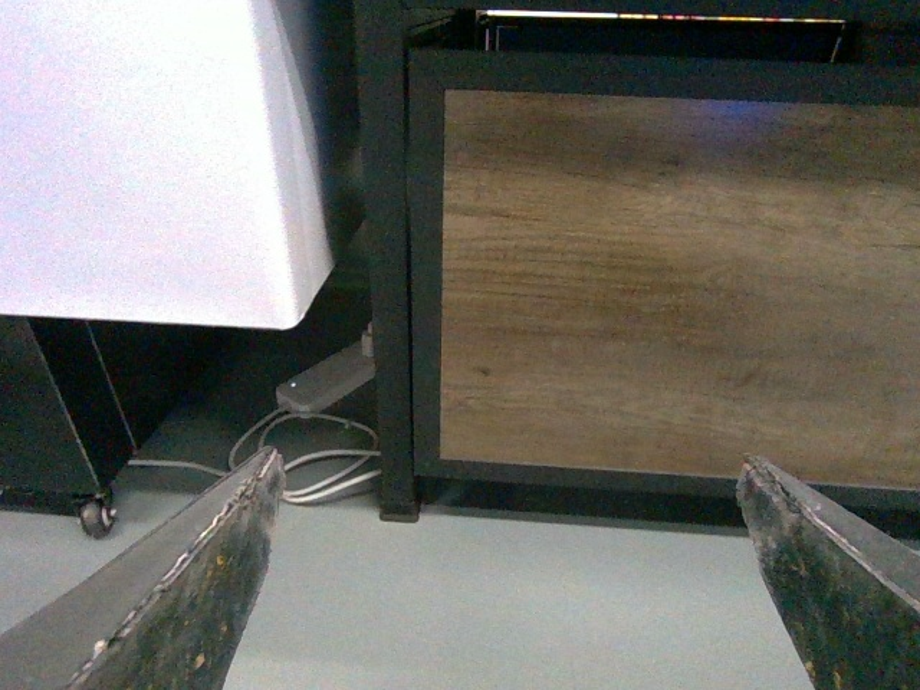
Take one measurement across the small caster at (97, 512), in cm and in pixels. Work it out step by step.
True size: about 5.0 cm
Edge pixels: (97, 498), (97, 538)
Apparent size = 538 - 498 = 40 px
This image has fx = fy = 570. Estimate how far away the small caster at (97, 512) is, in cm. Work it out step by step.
Distance = focal length * true size / apparent size = 570 * 5.0 / 40 = 71.2 cm
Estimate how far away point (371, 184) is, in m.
0.484
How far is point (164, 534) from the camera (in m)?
0.075
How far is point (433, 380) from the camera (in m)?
0.602
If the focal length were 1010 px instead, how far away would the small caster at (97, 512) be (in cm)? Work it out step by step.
Distance = focal length * true size / apparent size = 1010 * 5.0 / 40 = 126.2 cm
